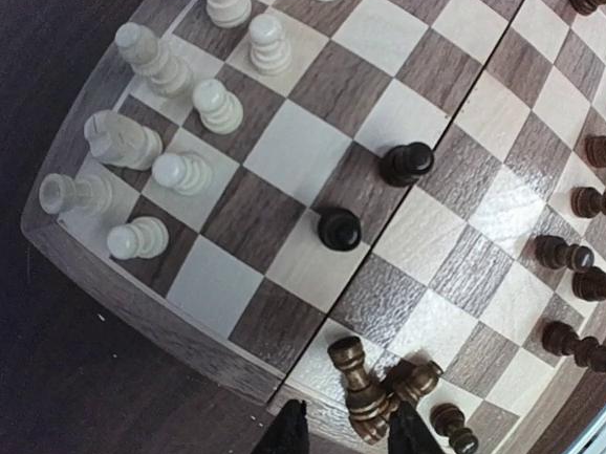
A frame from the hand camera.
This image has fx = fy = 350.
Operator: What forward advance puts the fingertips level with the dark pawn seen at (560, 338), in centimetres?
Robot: 4.4 centimetres
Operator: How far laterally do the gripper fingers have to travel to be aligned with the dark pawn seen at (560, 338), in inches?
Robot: Right: 3.9 inches
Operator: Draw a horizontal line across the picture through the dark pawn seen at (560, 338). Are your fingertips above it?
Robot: No
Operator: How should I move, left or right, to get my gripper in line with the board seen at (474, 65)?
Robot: Right
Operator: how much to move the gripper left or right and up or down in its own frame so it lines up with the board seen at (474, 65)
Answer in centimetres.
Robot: Right: 5.3 centimetres, up: 9.7 centimetres
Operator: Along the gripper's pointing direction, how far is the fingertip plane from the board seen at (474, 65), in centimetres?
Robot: 8.7 centimetres
